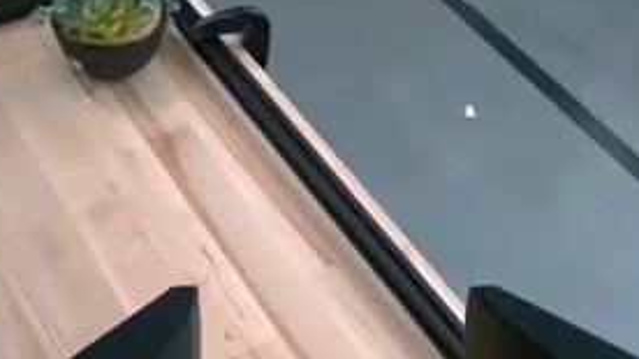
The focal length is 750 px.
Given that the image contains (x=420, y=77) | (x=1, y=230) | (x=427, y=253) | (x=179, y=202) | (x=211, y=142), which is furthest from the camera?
(x=420, y=77)

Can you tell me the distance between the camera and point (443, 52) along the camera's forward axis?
7.143 feet

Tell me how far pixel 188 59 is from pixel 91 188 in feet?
0.581

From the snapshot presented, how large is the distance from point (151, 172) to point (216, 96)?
108mm

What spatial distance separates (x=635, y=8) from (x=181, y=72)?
85.30 inches

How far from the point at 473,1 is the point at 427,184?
78.7 cm

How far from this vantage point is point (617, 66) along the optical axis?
227.0cm

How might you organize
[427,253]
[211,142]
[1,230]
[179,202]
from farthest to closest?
[427,253] → [211,142] → [179,202] → [1,230]

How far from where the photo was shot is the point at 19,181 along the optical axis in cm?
58.9

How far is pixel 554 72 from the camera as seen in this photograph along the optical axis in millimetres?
2200

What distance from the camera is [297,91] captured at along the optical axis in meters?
1.975

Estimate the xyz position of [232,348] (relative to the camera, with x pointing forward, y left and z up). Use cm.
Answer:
(53.4, 6.3, -12.1)

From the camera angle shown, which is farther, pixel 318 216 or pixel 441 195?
pixel 441 195

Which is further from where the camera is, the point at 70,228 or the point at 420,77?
the point at 420,77

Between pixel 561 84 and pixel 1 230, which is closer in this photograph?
pixel 1 230

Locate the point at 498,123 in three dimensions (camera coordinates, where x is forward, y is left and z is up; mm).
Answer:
(2027, -472, 148)

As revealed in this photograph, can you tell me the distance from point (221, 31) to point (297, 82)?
1.287 metres

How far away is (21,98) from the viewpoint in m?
0.644

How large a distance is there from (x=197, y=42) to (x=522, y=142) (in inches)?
56.55

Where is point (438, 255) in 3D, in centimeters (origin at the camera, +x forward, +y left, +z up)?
(171.4, -26.6, -17.3)

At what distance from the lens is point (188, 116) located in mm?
665

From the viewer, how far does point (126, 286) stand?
1.802ft

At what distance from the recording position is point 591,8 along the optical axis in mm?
2431
